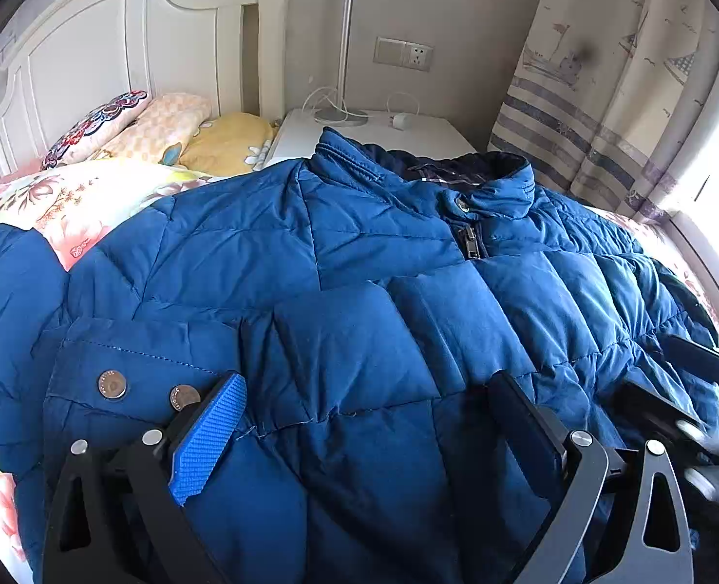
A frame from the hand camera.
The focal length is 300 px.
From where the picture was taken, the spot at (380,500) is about 3.3 in away.
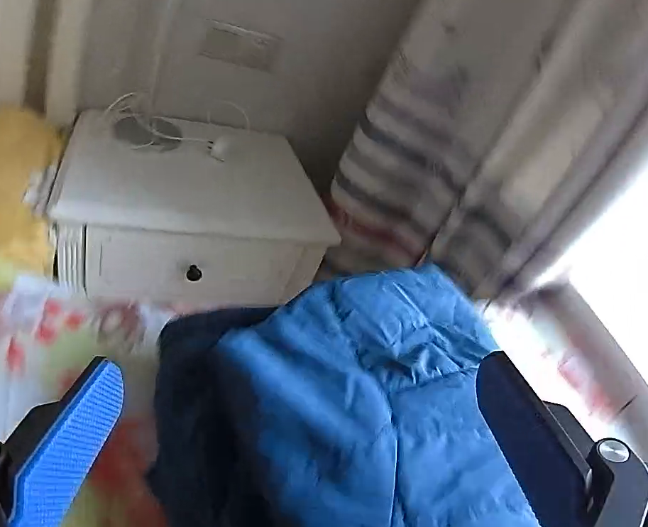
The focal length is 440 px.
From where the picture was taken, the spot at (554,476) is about 2.8 in away.
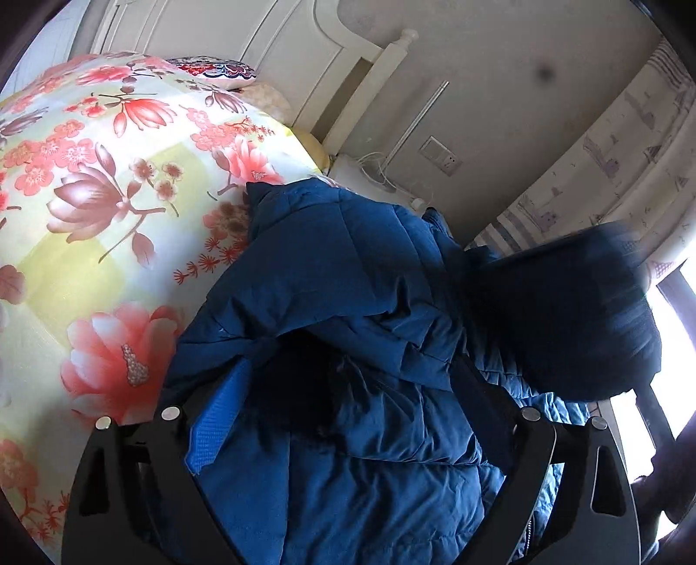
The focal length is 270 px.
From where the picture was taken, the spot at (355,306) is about 4.5 in away.
